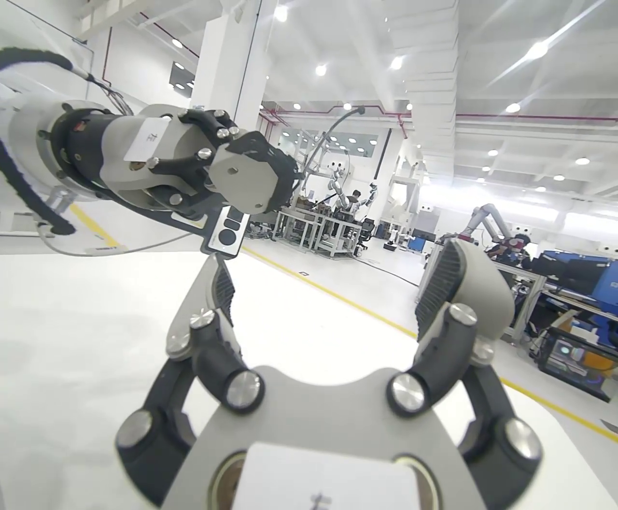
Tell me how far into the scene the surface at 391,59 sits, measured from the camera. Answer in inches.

158.2 in

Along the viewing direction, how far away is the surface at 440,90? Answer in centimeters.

394.1 cm

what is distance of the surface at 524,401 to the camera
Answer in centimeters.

46.5 cm

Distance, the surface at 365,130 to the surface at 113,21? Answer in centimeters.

623.9 cm

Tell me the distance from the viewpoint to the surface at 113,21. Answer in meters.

4.500 m

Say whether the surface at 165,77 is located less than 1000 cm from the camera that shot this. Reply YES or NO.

YES

